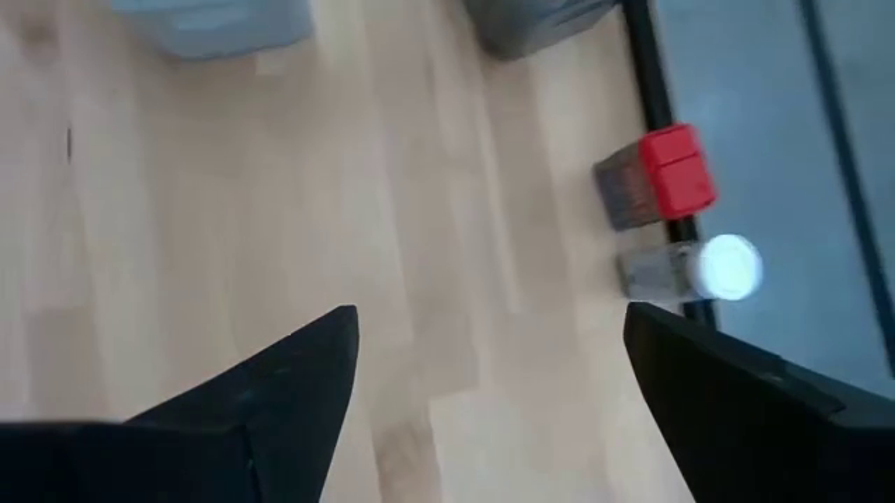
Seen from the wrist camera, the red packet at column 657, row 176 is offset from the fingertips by 14.3 cm right.
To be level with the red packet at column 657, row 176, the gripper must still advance 23.6 cm.
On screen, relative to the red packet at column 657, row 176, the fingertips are lower.
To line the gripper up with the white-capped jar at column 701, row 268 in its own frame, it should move 15.9 cm right and 6.1 cm down.
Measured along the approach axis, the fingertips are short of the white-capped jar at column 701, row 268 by 18.5 cm.
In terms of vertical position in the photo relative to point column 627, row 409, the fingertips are further up.
